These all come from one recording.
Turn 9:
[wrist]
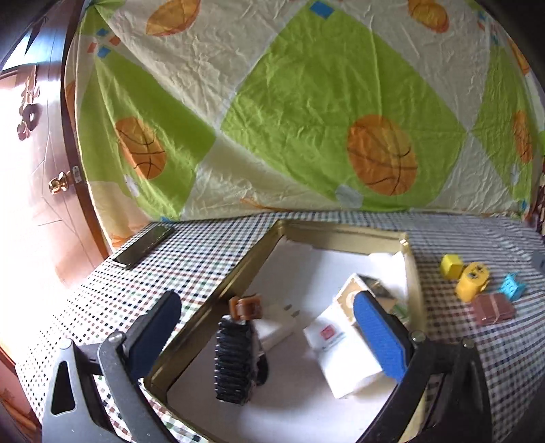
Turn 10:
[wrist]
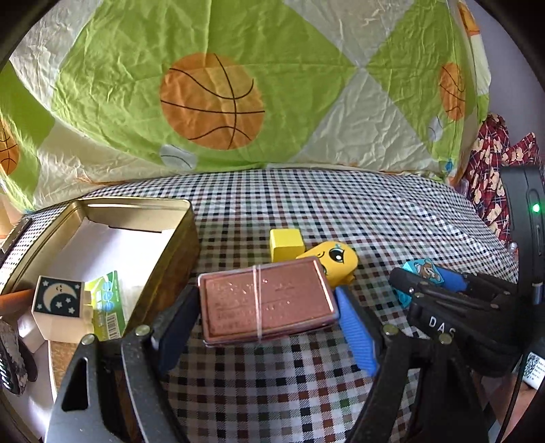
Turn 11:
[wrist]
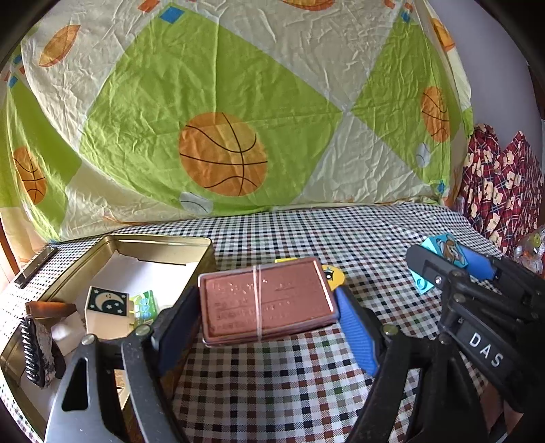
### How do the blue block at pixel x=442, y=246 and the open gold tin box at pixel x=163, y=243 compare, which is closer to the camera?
the blue block

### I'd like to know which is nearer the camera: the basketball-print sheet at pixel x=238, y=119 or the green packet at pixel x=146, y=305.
the green packet

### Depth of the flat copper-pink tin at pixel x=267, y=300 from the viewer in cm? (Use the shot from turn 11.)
roughly 10.4 centimeters

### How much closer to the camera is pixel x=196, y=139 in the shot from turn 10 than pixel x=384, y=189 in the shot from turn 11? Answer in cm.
13.7 centimeters

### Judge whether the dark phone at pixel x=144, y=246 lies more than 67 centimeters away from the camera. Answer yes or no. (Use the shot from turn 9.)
no

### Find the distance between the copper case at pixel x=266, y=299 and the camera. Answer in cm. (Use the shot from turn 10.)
roughly 10.4 centimeters

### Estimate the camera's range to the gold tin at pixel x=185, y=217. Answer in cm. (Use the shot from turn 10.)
roughly 16.5 centimeters

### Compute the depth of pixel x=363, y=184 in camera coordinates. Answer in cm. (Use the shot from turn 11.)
roughly 40.7 centimeters

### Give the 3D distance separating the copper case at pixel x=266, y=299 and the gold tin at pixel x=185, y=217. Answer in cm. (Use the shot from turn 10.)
roughly 10.2 centimeters

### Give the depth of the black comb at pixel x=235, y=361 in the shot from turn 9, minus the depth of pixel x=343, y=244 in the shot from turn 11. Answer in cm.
-18.6 centimeters

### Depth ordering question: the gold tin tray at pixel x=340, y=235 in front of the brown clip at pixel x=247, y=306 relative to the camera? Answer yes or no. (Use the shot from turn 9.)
no

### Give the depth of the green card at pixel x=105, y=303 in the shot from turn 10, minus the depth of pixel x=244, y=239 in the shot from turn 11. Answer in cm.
-22.5 centimeters

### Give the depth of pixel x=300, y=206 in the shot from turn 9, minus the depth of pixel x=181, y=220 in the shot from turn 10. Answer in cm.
27.9 centimeters

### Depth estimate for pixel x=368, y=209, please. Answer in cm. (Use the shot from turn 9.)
roughly 40.7 centimeters

